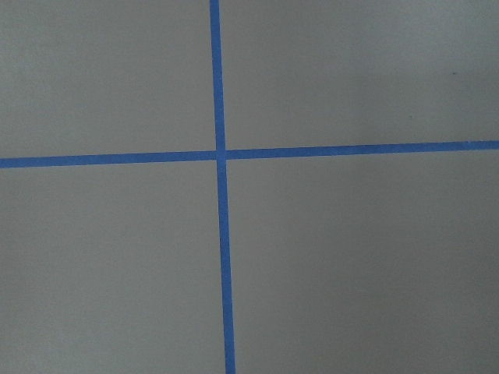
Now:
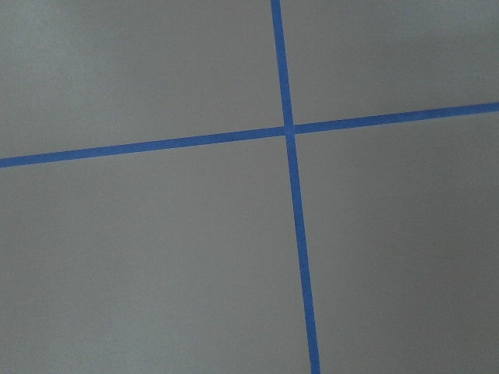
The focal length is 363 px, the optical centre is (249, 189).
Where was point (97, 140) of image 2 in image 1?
[14, 150]
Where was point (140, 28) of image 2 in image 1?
[73, 38]
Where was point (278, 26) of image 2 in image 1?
[217, 49]
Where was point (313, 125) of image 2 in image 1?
[245, 152]
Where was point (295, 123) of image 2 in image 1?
[227, 148]
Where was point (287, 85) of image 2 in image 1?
[221, 109]
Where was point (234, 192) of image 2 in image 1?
[158, 215]
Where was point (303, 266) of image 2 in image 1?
[226, 296]
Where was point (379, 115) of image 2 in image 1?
[311, 147]
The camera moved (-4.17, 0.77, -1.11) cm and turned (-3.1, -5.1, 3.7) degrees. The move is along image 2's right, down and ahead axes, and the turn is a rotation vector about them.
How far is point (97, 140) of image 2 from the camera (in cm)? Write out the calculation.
Same point in image 1: (14, 150)
Lens distortion: small
With the camera's turn undone = (14, 150) rotated by (3.1, 5.1, -3.7) degrees = (54, 146)
Shift in x = 54 - 97 = -43 px
Pixels from centre = 54 - 249 = -195 px
Depth = (focal length * move right - pixels from centre * move ahead) / shift = (363 * (-4.17) - (-195) * (-1.11)) / (-43) = (-1513.71 - 216.45) / (-43) = -1730.16 / (-43) = 40.2 cm
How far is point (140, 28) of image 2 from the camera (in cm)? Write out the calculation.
Same point in image 1: (73, 38)
Lens distortion: small
With the camera's turn undone = (73, 38) rotated by (3.1, 5.1, -3.7) degrees = (98, 32)
Shift in x = 98 - 140 = -42 px
Pixels from centre = 98 - 249 = -151 px
Depth = (focal length * move right - pixels from centre * move ahead) / shift = (363 * (-4.17) - (-151) * (-1.11)) / (-42) = (-1513.71 - 167.61) / (-42) = -1681.32 / (-42) = 40.0 cm
